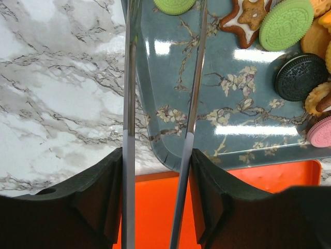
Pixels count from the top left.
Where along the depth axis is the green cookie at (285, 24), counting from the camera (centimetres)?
Roughly 17.1 centimetres.

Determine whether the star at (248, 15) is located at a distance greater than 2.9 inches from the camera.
yes

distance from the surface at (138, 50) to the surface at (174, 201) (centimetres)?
Looks like 19.5 centimetres.

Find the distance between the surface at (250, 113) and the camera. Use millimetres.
That's 222 millimetres.

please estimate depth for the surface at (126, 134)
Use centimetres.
12.7 centimetres from the camera.

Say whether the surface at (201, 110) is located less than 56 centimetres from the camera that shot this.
yes

